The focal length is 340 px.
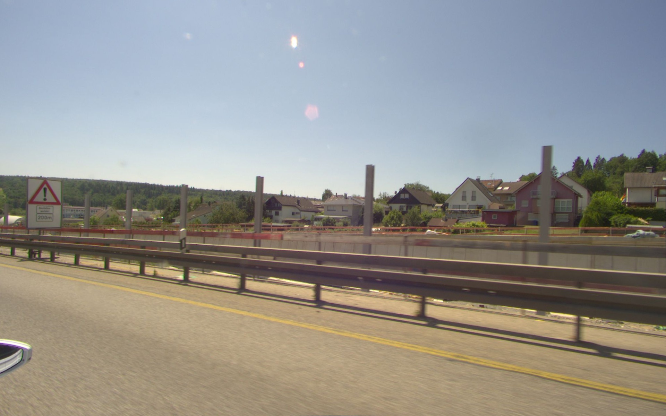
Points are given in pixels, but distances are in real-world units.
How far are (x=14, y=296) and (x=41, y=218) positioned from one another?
940cm

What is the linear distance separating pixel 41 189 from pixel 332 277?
26.3 meters

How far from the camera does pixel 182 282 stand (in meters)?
8.22

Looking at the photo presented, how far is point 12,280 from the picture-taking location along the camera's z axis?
8.21 meters

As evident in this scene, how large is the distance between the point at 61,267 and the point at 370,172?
1002 centimetres

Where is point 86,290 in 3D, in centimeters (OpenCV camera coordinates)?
(-517, 154, 712)

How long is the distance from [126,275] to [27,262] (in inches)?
226

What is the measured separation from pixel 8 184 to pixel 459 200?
77.4 meters

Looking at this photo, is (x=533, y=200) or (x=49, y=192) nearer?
(x=49, y=192)

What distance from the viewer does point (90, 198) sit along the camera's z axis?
22.0 meters

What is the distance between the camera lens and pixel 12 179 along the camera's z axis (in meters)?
13.3

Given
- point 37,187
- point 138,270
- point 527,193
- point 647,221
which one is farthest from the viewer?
point 527,193

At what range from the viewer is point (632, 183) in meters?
69.9

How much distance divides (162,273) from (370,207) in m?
6.51

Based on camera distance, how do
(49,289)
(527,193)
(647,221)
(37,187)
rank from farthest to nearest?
1. (527,193)
2. (647,221)
3. (37,187)
4. (49,289)

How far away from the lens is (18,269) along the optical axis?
10113 millimetres

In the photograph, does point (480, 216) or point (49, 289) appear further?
point (480, 216)

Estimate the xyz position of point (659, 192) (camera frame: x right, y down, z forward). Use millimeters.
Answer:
(61394, -3989, 64096)

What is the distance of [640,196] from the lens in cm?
6818

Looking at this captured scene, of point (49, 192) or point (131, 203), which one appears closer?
point (49, 192)

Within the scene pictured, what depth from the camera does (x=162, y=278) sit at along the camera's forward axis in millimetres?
8630

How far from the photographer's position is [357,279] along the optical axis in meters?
34.7

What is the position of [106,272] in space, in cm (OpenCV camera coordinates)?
(-636, 157, 954)
